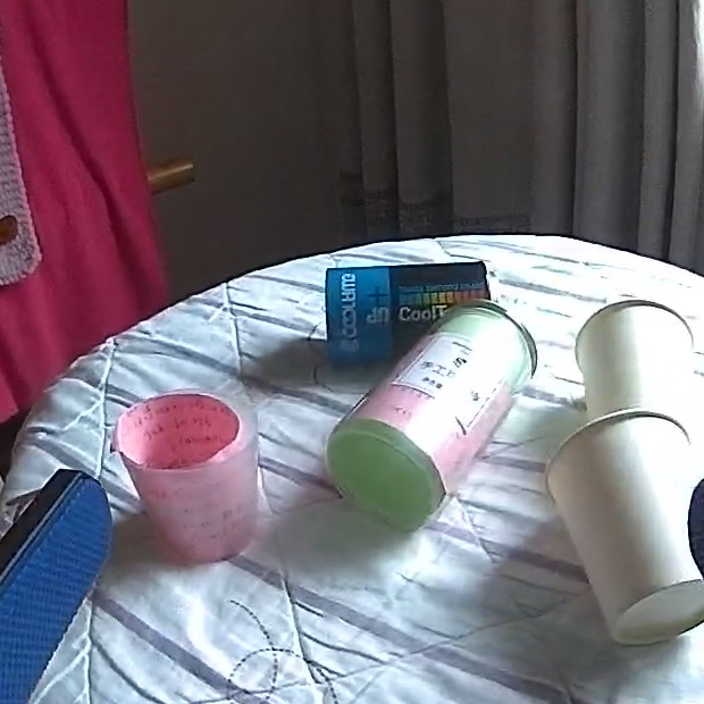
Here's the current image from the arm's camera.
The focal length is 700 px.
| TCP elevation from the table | 6.9 inches |
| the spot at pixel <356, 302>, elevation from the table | 2.0 inches |
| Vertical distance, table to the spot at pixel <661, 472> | 2.4 inches |
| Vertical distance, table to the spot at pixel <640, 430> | 2.6 inches |
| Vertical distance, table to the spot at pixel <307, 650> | 0.0 inches |
